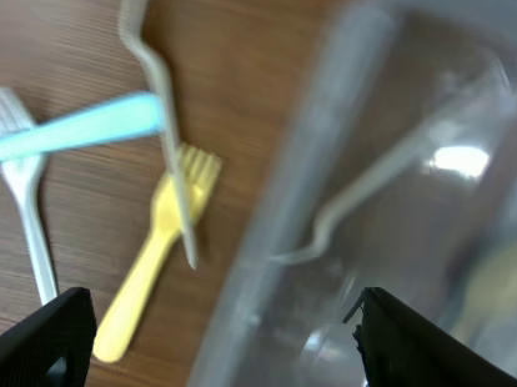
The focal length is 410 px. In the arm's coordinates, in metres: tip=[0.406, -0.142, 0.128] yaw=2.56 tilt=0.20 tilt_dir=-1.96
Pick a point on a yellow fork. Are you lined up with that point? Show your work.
Yellow fork: pixel (200, 162)
Where the gripper would land: (238, 160)
Gap right in the image ≈ -0.022 m
Gap up in the image ≈ -0.001 m
Image right, in the arm's axes = (cos(yaw), sin(yaw)) = (cos(2.56), sin(2.56)) = (-0.836, 0.549)
Image up, in the arm's axes = (-sin(yaw), cos(yaw)) = (-0.549, -0.836)
Move = gap right × image right + gap up × image up = -0.022 × (-0.836, 0.549) + (-0.001) × (-0.549, -0.836) = (0.019, -0.011) m
Goal = tip + move = (0.406, -0.142) + (0.019, -0.011) = (0.425, -0.153) m
Length of the move = √(0.019² + (-0.011)²) = 0.022 m
Lined up (within 0.02 m)? 0.022 ≥ 0.02, so no
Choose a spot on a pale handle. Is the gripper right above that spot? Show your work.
Pale handle: pixel (123, 316)
Where the gripper would land: (238, 160)
Gap right in the image ≈ -0.071 m
Gap up in the image ≈ -0.101 m
Image right, in the arm's axes = (cos(yaw), sin(yaw)) = (cos(2.56), sin(2.56)) = (-0.836, 0.549)
Image up, in the arm's axes = (-sin(yaw), cos(yaw)) = (-0.549, -0.836)
Move = gap right × image right + gap up × image up = -0.071 × (-0.836, 0.549) + (-0.101) × (-0.549, -0.836) = (0.115, 0.045) m
Goal = tip + move = (0.406, -0.142) + (0.115, 0.045) = (0.521, -0.097) m
Length of the move = √(0.115² + 0.045²) = 0.123 m
Lined up (within 0.02 m)? 0.123 ≥ 0.02, so no
